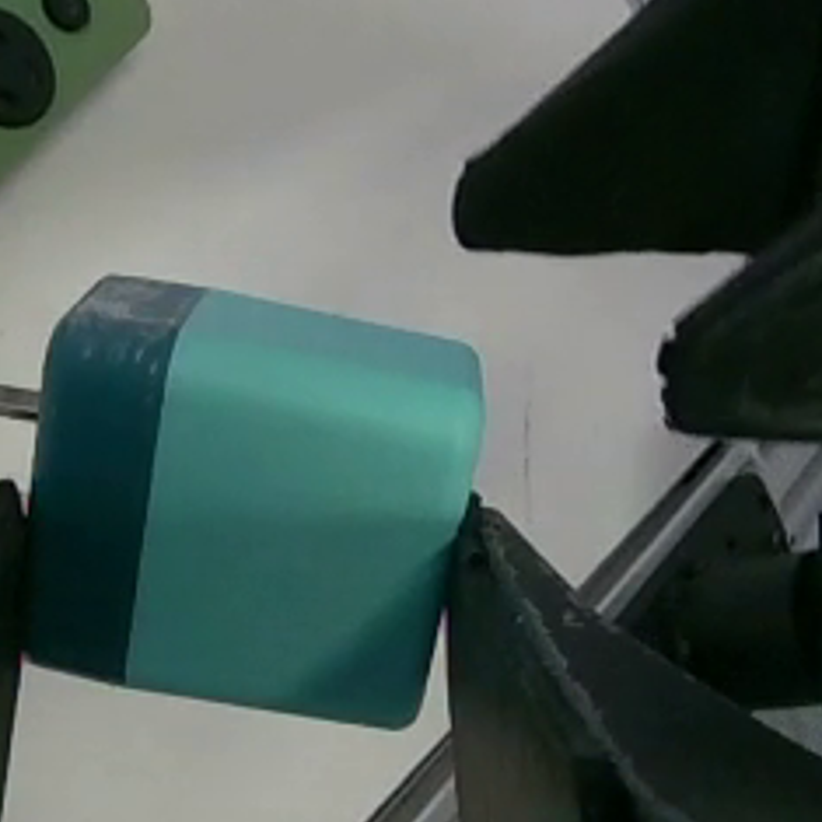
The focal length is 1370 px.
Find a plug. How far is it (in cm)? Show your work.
Location: (253, 466)
Edges: (145, 686), (223, 295)
Size in the image = sqrt((223 - 145)**2 + (686 - 295)**2) = 399 px
Actual size ~ 4.2 cm
Depth = focal length * actual size / size in the image = 1370 * 4.2 / 399 = 14.4 cm
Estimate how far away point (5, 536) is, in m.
0.13
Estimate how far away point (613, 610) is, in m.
0.56
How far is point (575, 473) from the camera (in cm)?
57.7
